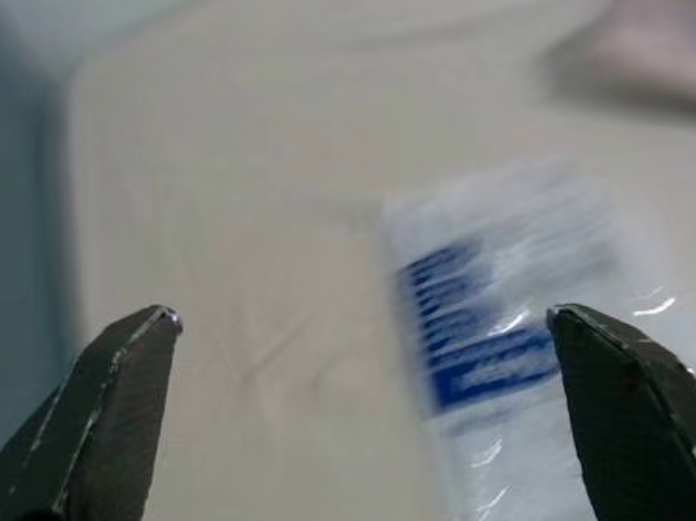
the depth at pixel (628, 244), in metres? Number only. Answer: 0.440
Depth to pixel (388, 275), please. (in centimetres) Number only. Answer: 49.0
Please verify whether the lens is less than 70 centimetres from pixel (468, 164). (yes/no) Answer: yes
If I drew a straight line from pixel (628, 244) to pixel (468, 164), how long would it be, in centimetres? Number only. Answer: 14.4
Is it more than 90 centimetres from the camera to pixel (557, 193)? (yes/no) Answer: no
